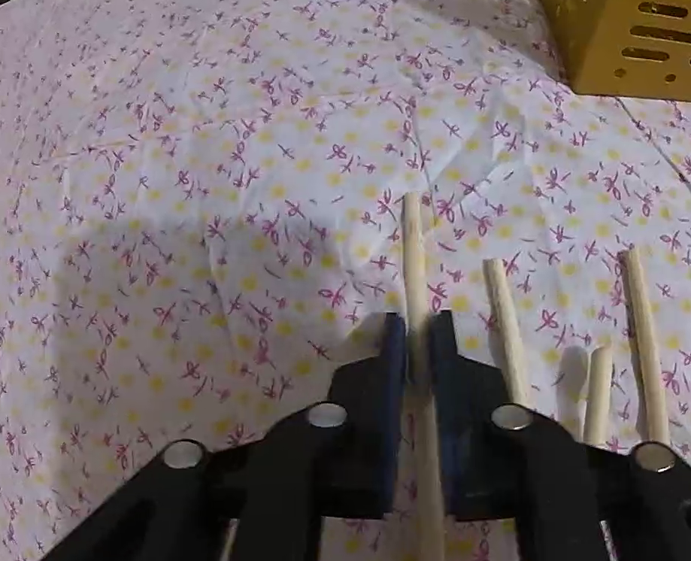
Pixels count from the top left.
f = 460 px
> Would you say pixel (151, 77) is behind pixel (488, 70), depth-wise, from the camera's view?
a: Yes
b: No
a
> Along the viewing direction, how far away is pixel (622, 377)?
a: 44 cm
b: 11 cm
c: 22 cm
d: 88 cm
b
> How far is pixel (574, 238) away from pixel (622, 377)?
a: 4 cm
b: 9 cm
a
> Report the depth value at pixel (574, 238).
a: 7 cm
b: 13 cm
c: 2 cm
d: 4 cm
b
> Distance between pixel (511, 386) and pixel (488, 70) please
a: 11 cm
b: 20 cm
a
